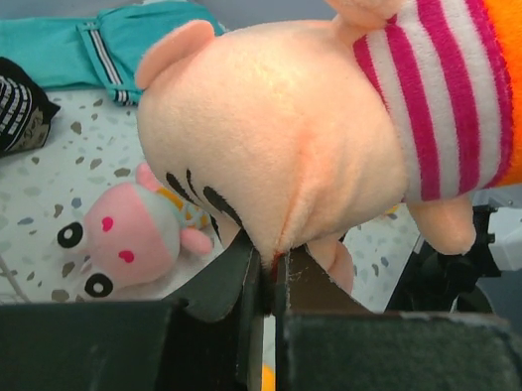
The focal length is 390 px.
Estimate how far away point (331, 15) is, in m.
0.74
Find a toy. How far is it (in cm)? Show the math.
Location: (132, 233)
Endpoints: (108, 188), (158, 277)
Apparent span = √((158 - 108)² + (277 - 188)²) = 102 px
Physical span ≈ 11.4 cm
Distance from the camera = focal length · physical span / apparent span = 390 · 11.4 / 102 = 43.6 cm
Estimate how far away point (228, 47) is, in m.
0.11
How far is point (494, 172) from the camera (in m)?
0.12
